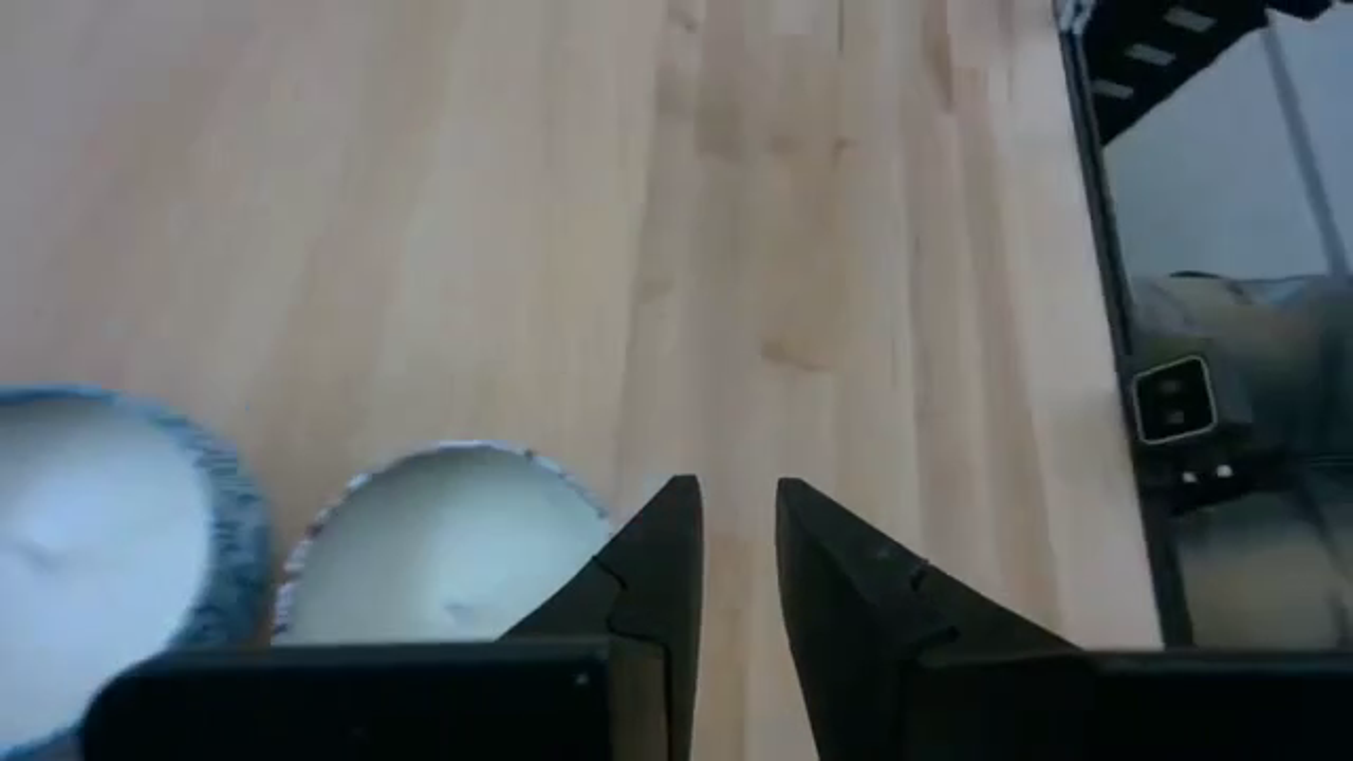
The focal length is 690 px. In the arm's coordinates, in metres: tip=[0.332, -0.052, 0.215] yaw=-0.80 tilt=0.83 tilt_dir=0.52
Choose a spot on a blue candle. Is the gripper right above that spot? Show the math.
Blue candle: at (87, 537)
Where the gripper would land: (581, 632)
Gap right in the image: about -0.117 m
Gap up in the image: about 0.000 m
Image right, in the arm's axes = (cos(yaw), sin(yaw)) = (cos(-0.80), sin(-0.80)) = (0.697, -0.717)
Image up, in the arm's axes = (-sin(yaw), cos(yaw)) = (0.717, 0.697)
Move = gap right * image right + gap up * image up = -0.117 * (0.697, -0.717) + 0.000 * (0.717, 0.697) = (-0.082, 0.084) m
Goal = tip + move = (0.332, -0.052) + (-0.082, 0.084) = (0.250, 0.032) m
Distance to move = sqrt((-0.082)^2 + 0.084^2) = 0.117 m
Lined up (within 0.02 m)? 0.117 >= 0.02, so no
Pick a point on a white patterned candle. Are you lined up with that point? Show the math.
White patterned candle: at (432, 544)
Where the gripper would land: (581, 632)
Gap right in the image: about -0.052 m
Gap up in the image: about 0.003 m
Image right, in the arm's axes = (cos(yaw), sin(yaw)) = (cos(-0.80), sin(-0.80)) = (0.697, -0.717)
Image up, in the arm's axes = (-sin(yaw), cos(yaw)) = (0.717, 0.697)
Move = gap right * image right + gap up * image up = -0.052 * (0.697, -0.717) + 0.003 * (0.717, 0.697) = (-0.034, 0.039) m
Goal = tip + move = (0.332, -0.052) + (-0.034, 0.039) = (0.298, -0.013) m
Distance to move = sqrt((-0.034)^2 + 0.039^2) = 0.052 m
Lined up (within 0.02 m)? 0.052 >= 0.02, so no
